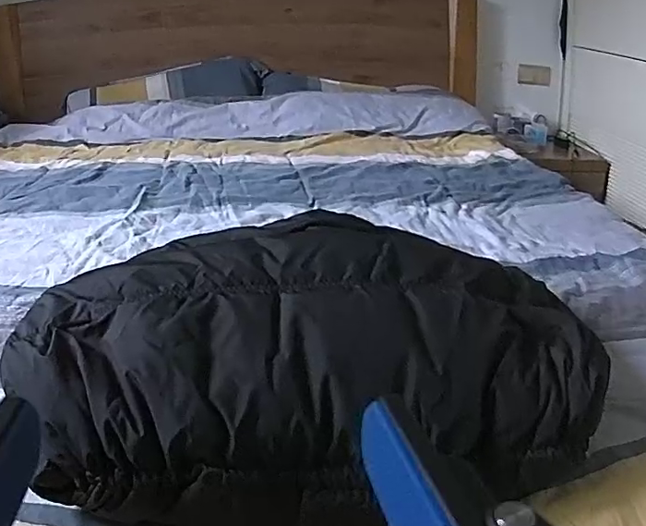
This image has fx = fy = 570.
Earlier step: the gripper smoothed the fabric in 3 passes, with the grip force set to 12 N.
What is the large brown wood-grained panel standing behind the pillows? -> It is the headboard of the bed.
Find which of pixel (312, 146) and pixel (310, 6) lies farther from the camera. Use a full sentence. -> Comparing pixel (312, 146) with pixel (310, 6), the object at greater depth is pixel (310, 6).
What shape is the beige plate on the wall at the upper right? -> Rectangular
Give me the depth of pixel (199, 492). Tell me briefly. -> Pixel (199, 492) is at a depth of 38 cm.
what is distance of pixel (389, 151) to the camera
Tell me briefly. -> Measured from the camera, pixel (389, 151) is 155 cm away.
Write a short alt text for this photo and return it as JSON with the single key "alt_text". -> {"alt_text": "A black padded garment lying on a bed with striped bedding, with gripper fingers at the bottom of the view"}
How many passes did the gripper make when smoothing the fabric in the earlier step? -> The gripper made 3 passes.
Which sits closer to the camera, the black puffer jacket near (304, 371) or pixel (489, 15), in this frame? Use a full sentence. -> Of the black puffer jacket near (304, 371) and pixel (489, 15), nearest the camera position is the black puffer jacket near (304, 371).
